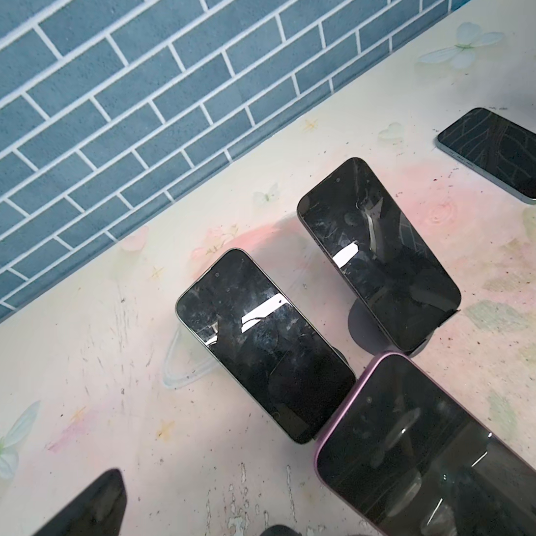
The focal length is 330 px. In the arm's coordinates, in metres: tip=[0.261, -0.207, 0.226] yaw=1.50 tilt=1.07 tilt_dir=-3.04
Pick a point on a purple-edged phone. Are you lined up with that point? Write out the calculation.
Purple-edged phone: at (427, 474)
Where the gripper would land if lowered vertically: (330, 498)
Offset right in the image ≈ 0.046 m
Offset up in the image ≈ 0.009 m
Image right, in the arm's axes = (cos(yaw), sin(yaw)) = (cos(1.50), sin(1.50)) = (0.071, 0.997)
Image up, in the arm's axes = (-sin(yaw), cos(yaw)) = (-0.997, 0.071)
Move = offset right × image right + offset up × image up = 0.046 × (0.071, 0.997) + 0.009 × (-0.997, 0.071) = (-0.006, 0.047) m
New position = tip + move = (0.261, -0.207) + (-0.006, 0.047) = (0.255, -0.160) m
Length of the move = √((-0.006)² + 0.047²) = 0.047 m
Lined up (within 0.02 m)? 0.047 ≥ 0.02, so no
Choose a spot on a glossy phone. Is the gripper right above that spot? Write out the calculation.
Glossy phone: at (352, 216)
Where the gripper would land if lowered vertically: (330, 498)
Offset right in the image ≈ 0.029 m
Offset up in the image ≈ 0.186 m
Image right, in the arm's axes = (cos(yaw), sin(yaw)) = (cos(1.50), sin(1.50)) = (0.071, 0.997)
Image up, in the arm's axes = (-sin(yaw), cos(yaw)) = (-0.997, 0.071)
Move = offset right × image right + offset up × image up = 0.029 × (0.071, 0.997) + 0.186 × (-0.997, 0.071) = (-0.183, 0.042) m
New position = tip + move = (0.261, -0.207) + (-0.183, 0.042) = (0.078, -0.165) m
Length of the move = √((-0.183)² + 0.042²) = 0.188 m
Lined up (within 0.02 m)? 0.188 ≥ 0.02, so no
